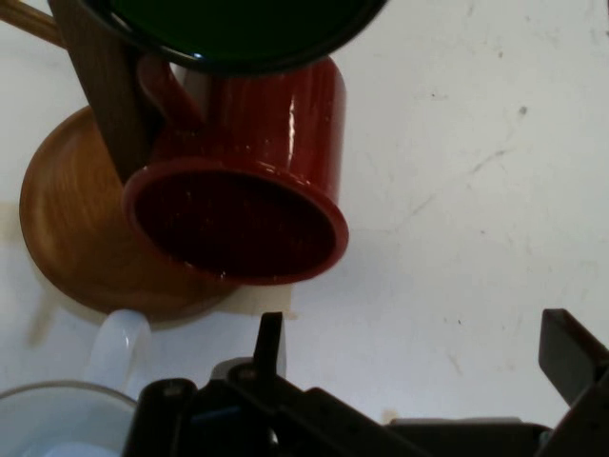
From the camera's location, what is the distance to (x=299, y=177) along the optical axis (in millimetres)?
221

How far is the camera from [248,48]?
0.16 meters

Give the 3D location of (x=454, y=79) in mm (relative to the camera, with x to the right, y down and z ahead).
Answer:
(104, -104, 405)

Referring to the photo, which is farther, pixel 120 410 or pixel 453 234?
pixel 453 234

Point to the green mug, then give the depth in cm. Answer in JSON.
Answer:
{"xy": [237, 29], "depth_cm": 16.3}

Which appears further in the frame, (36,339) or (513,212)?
(513,212)

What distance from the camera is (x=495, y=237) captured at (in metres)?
0.35

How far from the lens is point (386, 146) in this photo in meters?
0.38

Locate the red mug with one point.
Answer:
[243,180]

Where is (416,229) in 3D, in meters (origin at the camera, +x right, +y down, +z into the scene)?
(0.068, 0.001, 0.353)

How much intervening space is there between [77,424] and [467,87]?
1.043 ft

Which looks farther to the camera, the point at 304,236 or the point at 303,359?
the point at 303,359

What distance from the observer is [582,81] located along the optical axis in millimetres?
411

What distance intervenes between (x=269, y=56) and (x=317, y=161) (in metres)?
0.08

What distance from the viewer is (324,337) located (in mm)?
322

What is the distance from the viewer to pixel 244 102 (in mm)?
238

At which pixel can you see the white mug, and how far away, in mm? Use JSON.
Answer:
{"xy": [87, 400], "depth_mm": 220}

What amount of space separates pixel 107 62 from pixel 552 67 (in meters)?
0.32

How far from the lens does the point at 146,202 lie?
0.26 meters

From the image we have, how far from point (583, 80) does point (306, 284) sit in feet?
0.82
